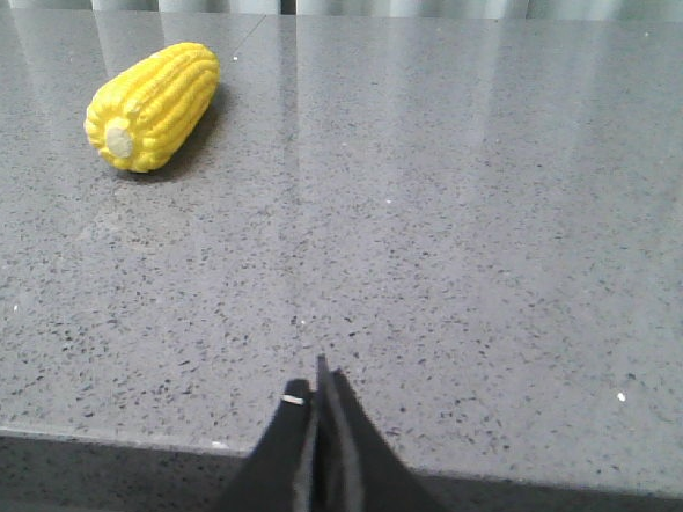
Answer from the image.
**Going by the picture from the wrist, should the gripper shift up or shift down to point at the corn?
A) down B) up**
B

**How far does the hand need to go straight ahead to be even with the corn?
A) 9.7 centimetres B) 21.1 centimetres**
B

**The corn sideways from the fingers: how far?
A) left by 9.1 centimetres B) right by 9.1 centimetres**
A

